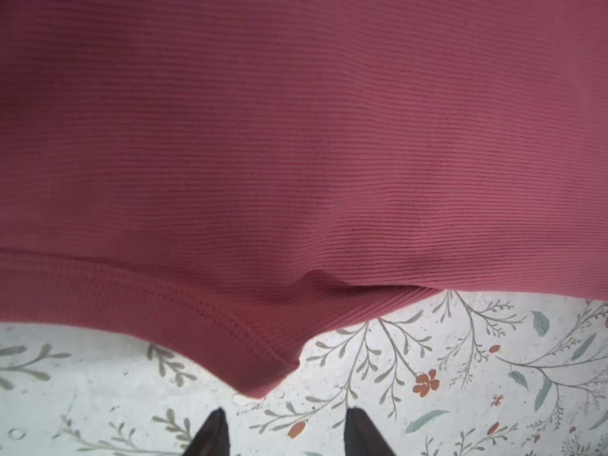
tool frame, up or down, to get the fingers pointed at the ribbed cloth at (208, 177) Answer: up
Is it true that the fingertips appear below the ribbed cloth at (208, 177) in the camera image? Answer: yes
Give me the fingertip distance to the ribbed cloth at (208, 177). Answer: 7.8 cm
